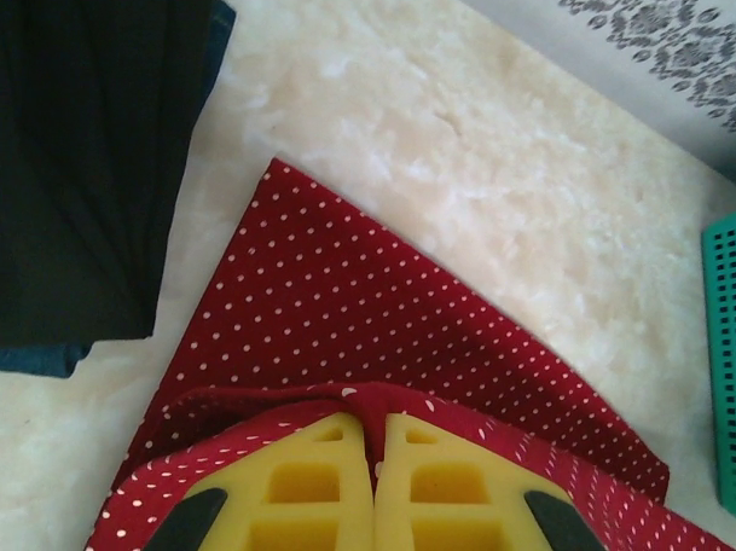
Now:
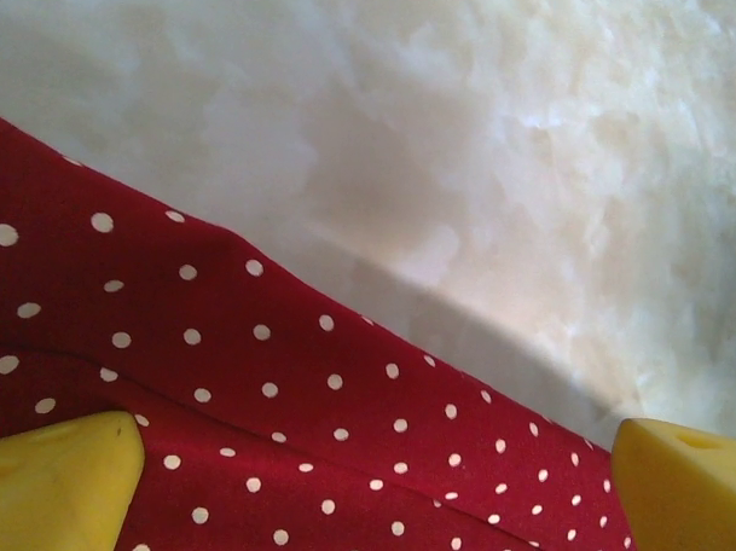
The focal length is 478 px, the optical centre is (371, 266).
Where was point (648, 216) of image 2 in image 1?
[544, 242]
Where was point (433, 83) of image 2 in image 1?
[422, 180]
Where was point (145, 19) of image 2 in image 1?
[324, 162]
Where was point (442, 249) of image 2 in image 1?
[429, 245]
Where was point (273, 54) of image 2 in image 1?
[362, 171]
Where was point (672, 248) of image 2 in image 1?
[563, 260]
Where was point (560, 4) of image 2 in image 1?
[482, 144]
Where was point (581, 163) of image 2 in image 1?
[499, 214]
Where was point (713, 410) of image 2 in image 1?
[607, 359]
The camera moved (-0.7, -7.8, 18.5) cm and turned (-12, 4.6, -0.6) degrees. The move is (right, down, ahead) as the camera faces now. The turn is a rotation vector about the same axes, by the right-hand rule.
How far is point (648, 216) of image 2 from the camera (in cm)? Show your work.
Match in image 1: (544, 242)
Lens distortion: small
Corrected for the turn = (544, 242) rotated by (12, -4.6, 0.6) degrees = (507, 143)
Parallax in x = 507 - 648 = -141 px
Pixels from centre = 507 - 371 = 136 px
Depth = (focal length × move right - pixels from centre × move ahead) / parallax = (478 × (-0.7) - 136 × 18.5) / (-141) = (-334.6 - 2516) / (-141) = -2850.6 / (-141) = 20.2 cm
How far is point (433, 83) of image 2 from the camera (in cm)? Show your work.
Match in image 1: (422, 180)
Lens distortion: small
Corrected for the turn = (422, 180) rotated by (12, -4.6, 0.6) degrees = (387, 72)
Parallax in x = 387 - 433 = -46 px
Pixels from centre = 387 - 371 = 16 px
Depth = (focal length × move right - pixels from centre × move ahead) / parallax = (478 × (-0.7) - 16 × 18.5) / (-46) = (-334.6 - 296) / (-46) = -630.6 / (-46) = 13.7 cm
